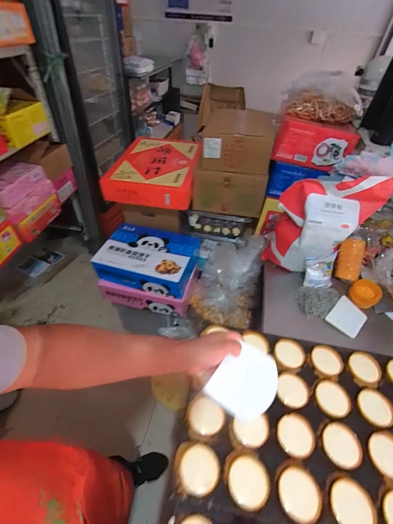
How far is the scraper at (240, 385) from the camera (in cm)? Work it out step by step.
Edge pixels: (270, 355), (224, 410)
Real size ≈ 11.6 cm
Size in the image = √((270 − 224)² + (410 − 355)²) = 72 px
Focal length ≈ 250 px
Depth = focal length × real size ÷ size in the image = 250 × 11.6 ÷ 72 = 40.3 cm
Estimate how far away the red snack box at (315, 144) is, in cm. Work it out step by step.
Edge pixels: (276, 134), (353, 151)
Real size ≈ 28.6 cm
Size in the image = √((353 − 276)² + (151 − 134)²) = 79 px
Depth = focal length × real size ÷ size in the image = 250 × 28.6 ÷ 79 = 90.5 cm
